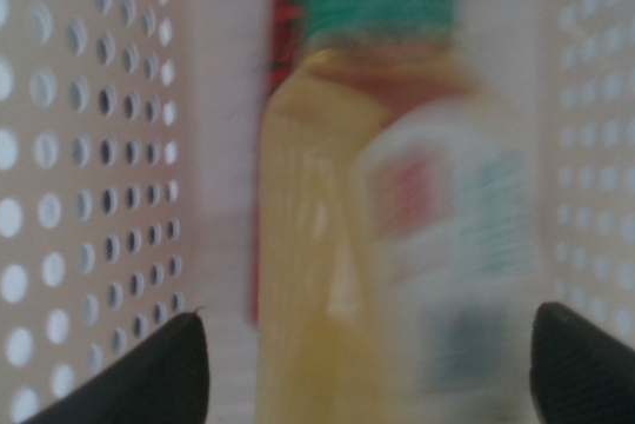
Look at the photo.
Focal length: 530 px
Operator: How far is the yellow tea bottle near [362, 224] from the fingertips, broken down into sideways, up-down and forward-back? In centimetres, please. No need to be exact.
Robot: You'd move 0 cm left, 2 cm up and 3 cm forward.
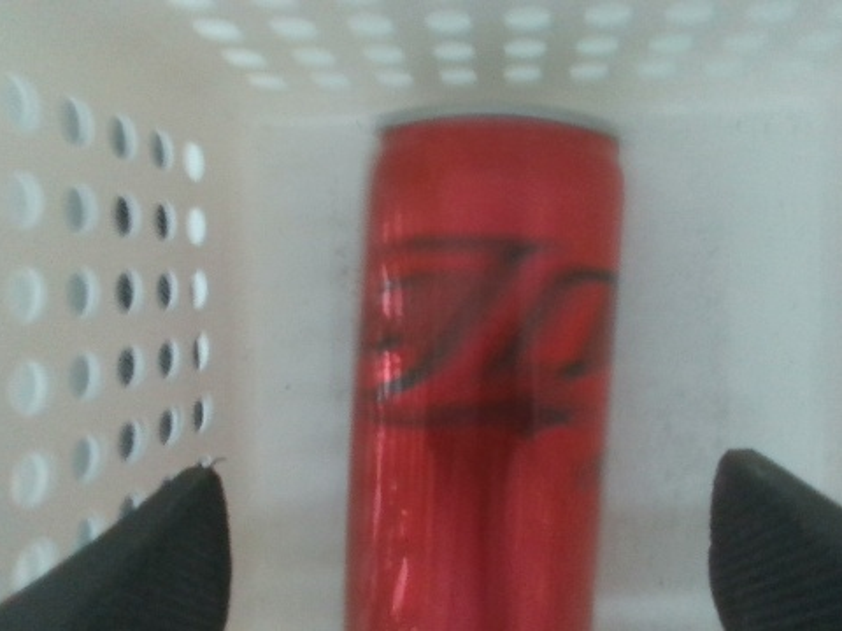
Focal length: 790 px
Operator: How far is the white basket near [39, 333] from the fingertips, broken down into sideways, up-down and forward-back? In centimetres, please. No need to be exact.
Robot: You'd move 7 cm left, 2 cm up and 3 cm forward.
